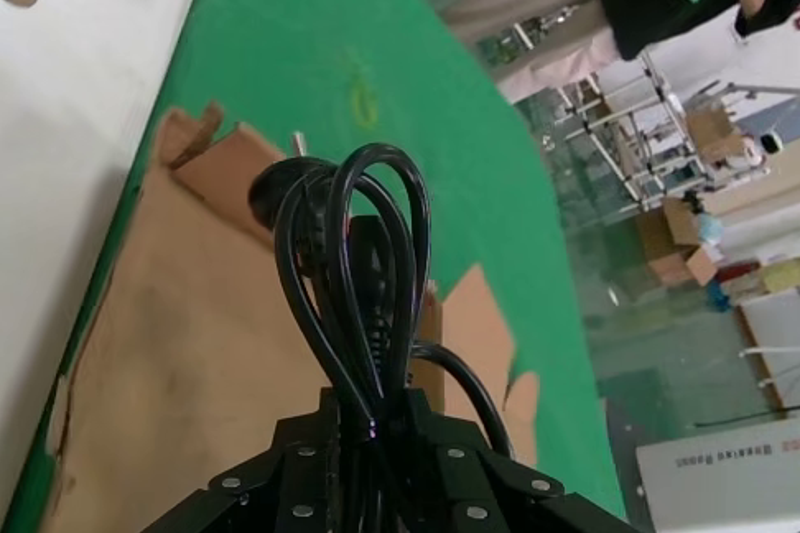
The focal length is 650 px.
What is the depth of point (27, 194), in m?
0.27
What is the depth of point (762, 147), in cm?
493.2
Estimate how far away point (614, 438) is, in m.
2.05
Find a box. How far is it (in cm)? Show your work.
Pixel: (667, 231)
Edges: (659, 209), (688, 281)
Span in the image = √((688 - 659)² + (281 - 209)²) = 78 px
Actual span ≈ 56.7 cm
Distance from the camera = focal length × actual span / span in the image = 650 × 56.7 / 78 = 472.5 cm
